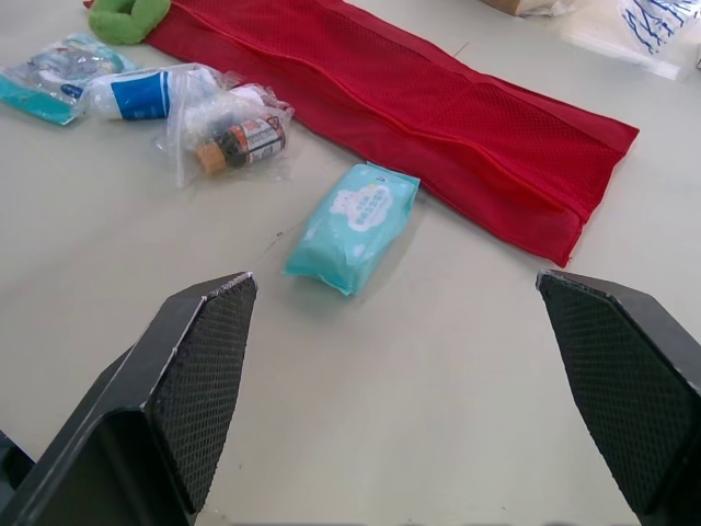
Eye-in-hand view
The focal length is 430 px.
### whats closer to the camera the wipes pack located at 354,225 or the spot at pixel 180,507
The spot at pixel 180,507

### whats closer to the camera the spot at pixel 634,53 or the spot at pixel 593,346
The spot at pixel 593,346

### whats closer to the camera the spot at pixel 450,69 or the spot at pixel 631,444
The spot at pixel 631,444

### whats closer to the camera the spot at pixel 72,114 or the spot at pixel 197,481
The spot at pixel 197,481

